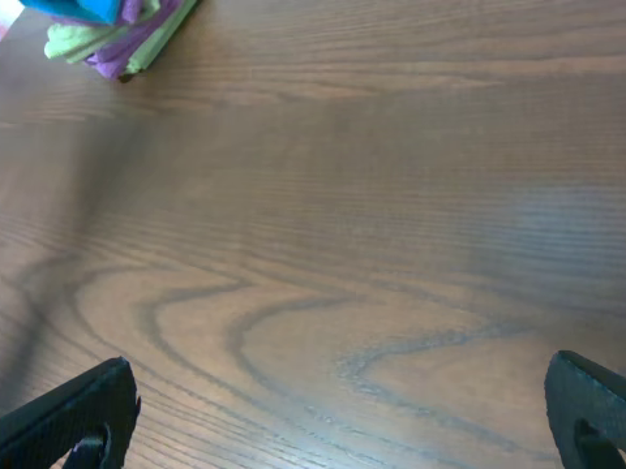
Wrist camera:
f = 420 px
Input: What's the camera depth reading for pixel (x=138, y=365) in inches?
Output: The depth is 13.4 inches.
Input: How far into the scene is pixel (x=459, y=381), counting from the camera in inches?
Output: Approximately 9.2 inches.
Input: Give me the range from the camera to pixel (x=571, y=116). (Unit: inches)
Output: Pixel (x=571, y=116) sits about 10.7 inches away.
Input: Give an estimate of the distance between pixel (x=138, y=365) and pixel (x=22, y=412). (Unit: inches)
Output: Looks like 11.6 inches.
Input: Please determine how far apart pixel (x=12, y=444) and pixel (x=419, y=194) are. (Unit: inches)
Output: Straight line: 10.6 inches.
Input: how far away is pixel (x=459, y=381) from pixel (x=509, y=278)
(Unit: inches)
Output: About 2.6 inches.
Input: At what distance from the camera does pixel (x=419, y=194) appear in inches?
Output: It's 11.7 inches away.
